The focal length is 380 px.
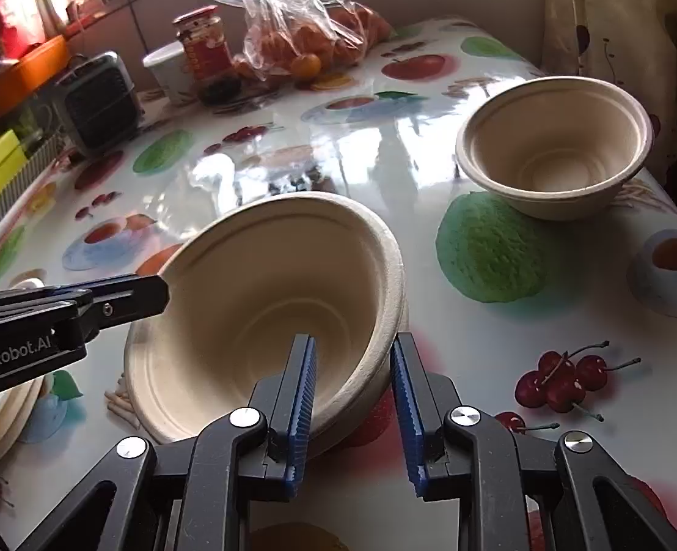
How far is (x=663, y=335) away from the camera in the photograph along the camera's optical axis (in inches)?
5.53

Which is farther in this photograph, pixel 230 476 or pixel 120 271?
pixel 120 271

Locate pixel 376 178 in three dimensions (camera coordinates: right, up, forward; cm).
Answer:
(2.8, 7.3, 27.7)

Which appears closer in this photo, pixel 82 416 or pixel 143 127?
pixel 82 416

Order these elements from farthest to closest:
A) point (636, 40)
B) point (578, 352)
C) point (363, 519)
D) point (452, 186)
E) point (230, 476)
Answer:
point (636, 40) > point (452, 186) > point (578, 352) > point (363, 519) > point (230, 476)

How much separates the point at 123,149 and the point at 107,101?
77mm

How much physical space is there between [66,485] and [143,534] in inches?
7.26

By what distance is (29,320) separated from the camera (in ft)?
0.24

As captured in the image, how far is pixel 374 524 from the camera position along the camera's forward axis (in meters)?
0.13

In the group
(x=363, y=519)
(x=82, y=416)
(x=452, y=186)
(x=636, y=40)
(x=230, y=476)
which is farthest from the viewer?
(x=636, y=40)

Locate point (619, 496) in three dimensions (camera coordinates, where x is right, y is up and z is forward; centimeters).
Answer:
(5.3, -4.4, 4.8)

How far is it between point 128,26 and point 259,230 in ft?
2.45

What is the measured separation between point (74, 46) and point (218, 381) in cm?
87.1

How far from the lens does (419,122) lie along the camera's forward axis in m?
0.32

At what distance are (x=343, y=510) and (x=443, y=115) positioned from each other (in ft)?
1.04

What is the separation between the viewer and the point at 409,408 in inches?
3.42

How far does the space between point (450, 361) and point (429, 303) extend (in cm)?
3.7

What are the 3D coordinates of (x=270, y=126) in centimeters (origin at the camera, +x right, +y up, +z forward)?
(-7.2, 15.5, 37.0)

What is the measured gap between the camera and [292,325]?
0.19 meters

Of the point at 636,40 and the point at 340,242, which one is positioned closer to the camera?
the point at 340,242

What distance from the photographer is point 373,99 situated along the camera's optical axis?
36.7 cm

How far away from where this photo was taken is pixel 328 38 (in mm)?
413

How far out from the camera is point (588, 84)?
0.20 metres
